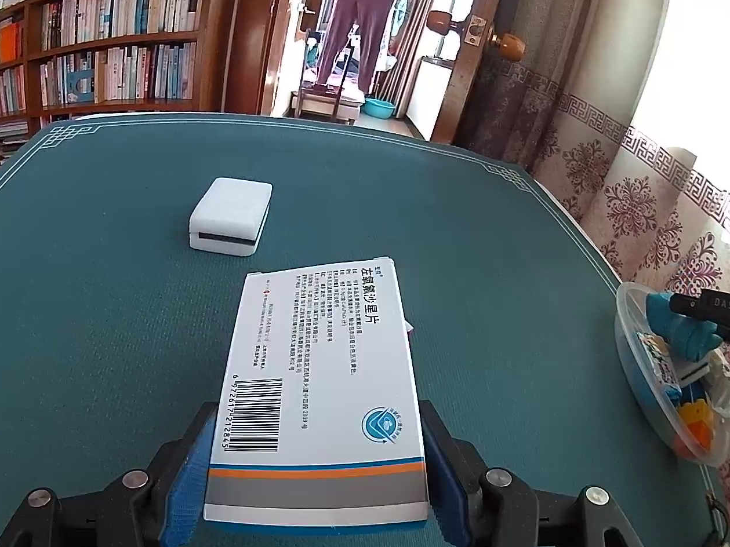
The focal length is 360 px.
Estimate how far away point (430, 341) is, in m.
0.22
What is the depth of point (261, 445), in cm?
9.8
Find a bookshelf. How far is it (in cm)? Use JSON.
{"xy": [209, 36], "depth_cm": 81.3}
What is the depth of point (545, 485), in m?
0.16
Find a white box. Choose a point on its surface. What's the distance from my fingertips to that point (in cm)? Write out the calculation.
Where the fingertips would meet: pixel (319, 407), depth ≈ 13.1 cm
White box: pixel (318, 441), depth ≈ 9.6 cm
Ahead = object depth − fingertip depth = 9.6 − 13.1 = -3.5 cm
Right of the fingertips ≈ 0.0 cm
Down from the fingertips ≈ 0.1 cm
Straight-line distance = √(ahead² + right² + down²) = √((-3.5)² + 0.0² + 0.1²) = 3.5 cm
